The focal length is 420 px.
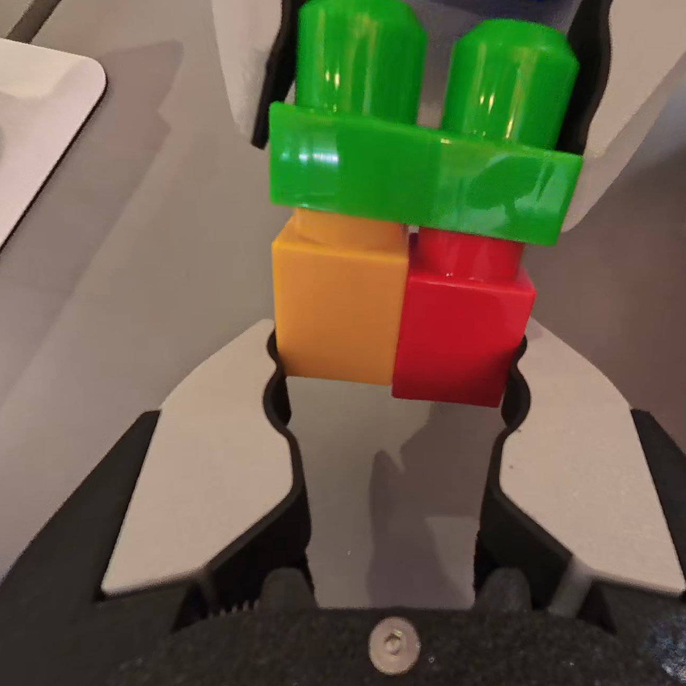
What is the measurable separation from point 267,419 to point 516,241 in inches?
2.62

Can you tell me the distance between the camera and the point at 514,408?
3.88 inches

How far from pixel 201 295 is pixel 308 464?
122mm

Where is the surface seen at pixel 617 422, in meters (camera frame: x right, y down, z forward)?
(0.055, 0.016, 0.078)

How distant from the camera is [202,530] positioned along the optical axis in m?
0.069

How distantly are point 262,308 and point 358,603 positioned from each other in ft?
0.533

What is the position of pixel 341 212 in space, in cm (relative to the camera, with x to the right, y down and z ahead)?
(0.0, -2.8, 9.3)

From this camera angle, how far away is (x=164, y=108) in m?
0.324

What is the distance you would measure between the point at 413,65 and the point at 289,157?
3.1 cm

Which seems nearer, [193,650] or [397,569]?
[193,650]

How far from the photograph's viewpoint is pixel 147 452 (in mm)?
84

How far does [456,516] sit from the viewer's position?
0.646ft

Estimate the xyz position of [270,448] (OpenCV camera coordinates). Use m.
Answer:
(-0.013, 0.020, 0.082)

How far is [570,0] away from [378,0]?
29.7 cm

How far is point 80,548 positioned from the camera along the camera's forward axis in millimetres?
69

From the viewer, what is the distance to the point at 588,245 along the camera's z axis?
0.221m

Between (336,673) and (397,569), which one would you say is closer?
(336,673)

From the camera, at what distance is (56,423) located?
0.868 feet

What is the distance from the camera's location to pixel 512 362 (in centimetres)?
10.7

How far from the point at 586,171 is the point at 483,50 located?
0.033m
